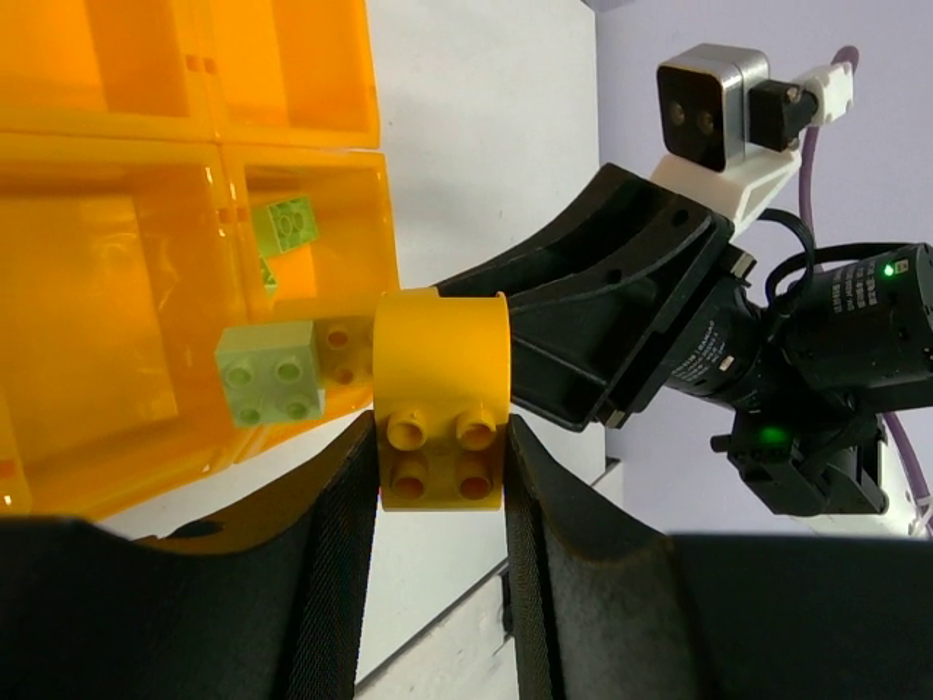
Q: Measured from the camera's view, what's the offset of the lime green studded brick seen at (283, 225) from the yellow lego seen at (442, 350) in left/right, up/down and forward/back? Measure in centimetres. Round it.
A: 12 left, then 8 up, then 25 forward
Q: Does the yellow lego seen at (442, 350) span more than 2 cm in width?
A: yes
